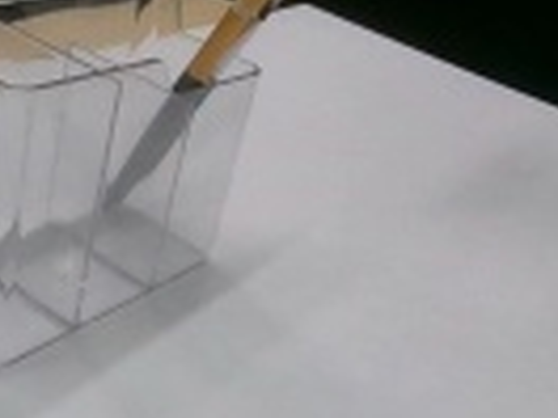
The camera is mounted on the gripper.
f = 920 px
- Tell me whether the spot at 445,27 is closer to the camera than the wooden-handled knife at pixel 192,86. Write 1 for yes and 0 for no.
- 0
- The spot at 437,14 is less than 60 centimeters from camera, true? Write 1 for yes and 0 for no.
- 0
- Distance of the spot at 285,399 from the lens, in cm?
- 31.6 centimeters.
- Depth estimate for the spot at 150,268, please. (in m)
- 0.340 meters.
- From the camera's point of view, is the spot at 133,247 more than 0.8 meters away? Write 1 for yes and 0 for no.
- 0
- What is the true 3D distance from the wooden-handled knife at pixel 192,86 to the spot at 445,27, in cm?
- 109.1 centimeters.
